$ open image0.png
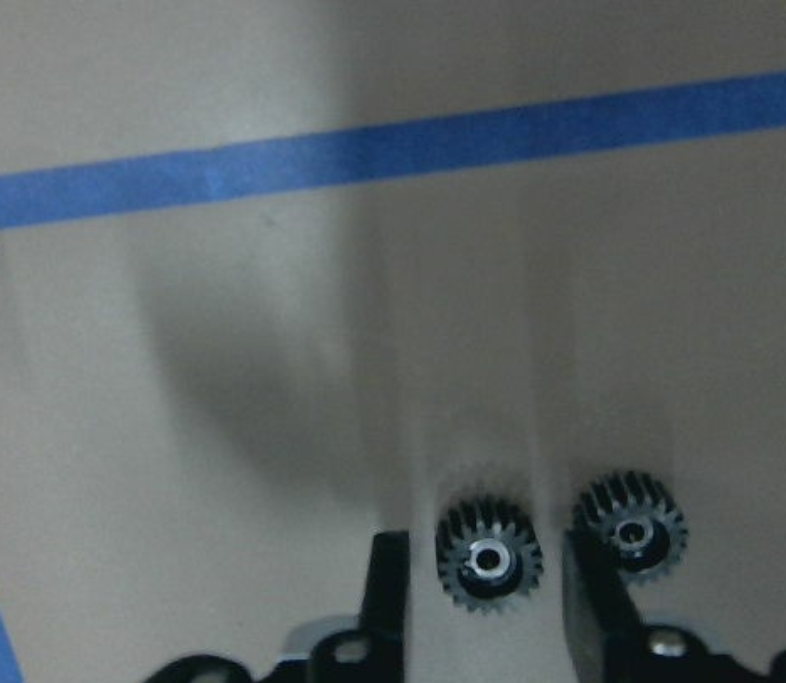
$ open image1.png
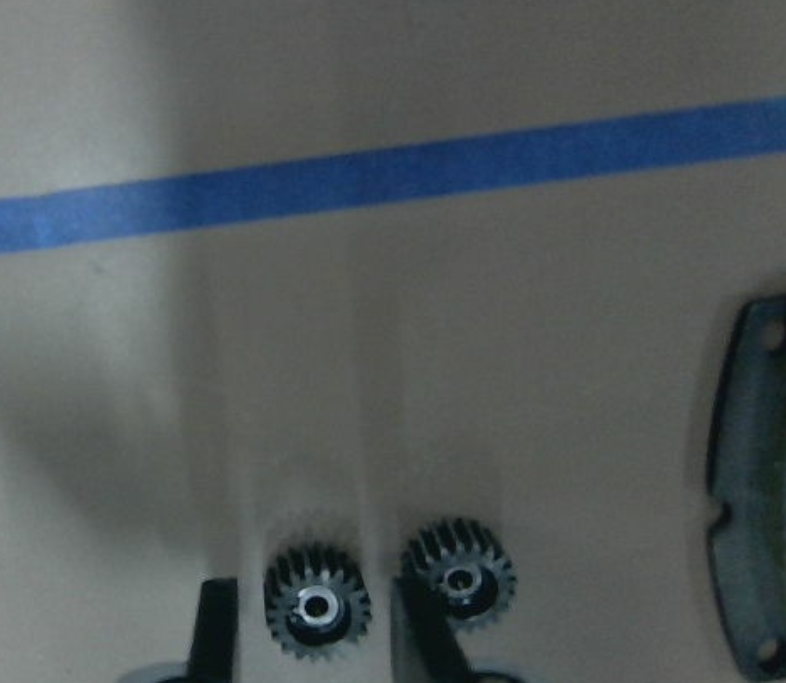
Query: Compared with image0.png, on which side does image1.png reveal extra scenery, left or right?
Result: right
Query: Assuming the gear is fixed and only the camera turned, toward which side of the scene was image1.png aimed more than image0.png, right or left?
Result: right
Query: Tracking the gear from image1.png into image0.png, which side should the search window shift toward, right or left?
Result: right
